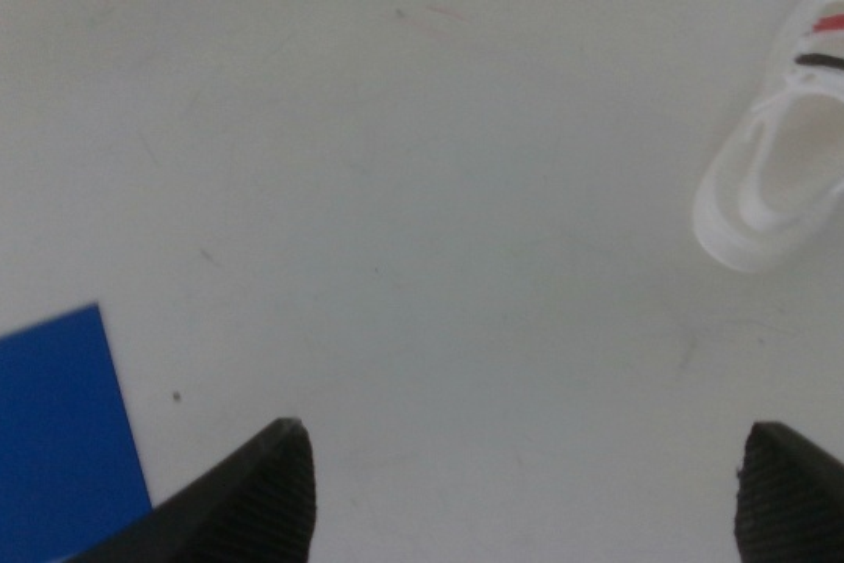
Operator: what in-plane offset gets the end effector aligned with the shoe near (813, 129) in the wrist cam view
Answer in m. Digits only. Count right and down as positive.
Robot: (0.097, -0.040)
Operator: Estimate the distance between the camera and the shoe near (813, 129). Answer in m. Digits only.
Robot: 0.226
